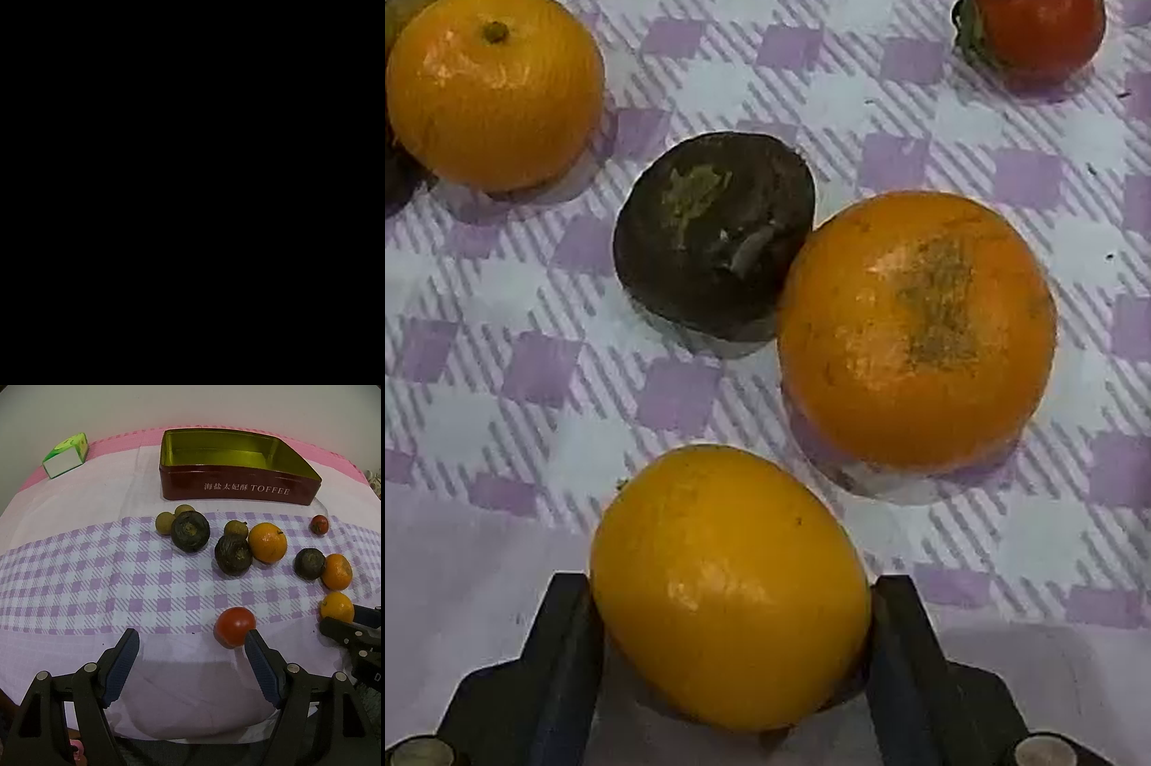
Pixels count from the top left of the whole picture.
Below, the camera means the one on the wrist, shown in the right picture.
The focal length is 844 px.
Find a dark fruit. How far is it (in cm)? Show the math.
Location: (712, 248)
Opposite edges: (675, 325), (747, 132)
Apparent span = √((747 − 675)² + (325 − 132)²) = 206 px
Physical span ≈ 3.4 cm
Depth = focal length × physical span ÷ apparent span = 844 × 3.4 ÷ 206 = 13.9 cm
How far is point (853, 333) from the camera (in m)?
0.11
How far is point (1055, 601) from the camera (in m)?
0.12
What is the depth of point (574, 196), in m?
0.16
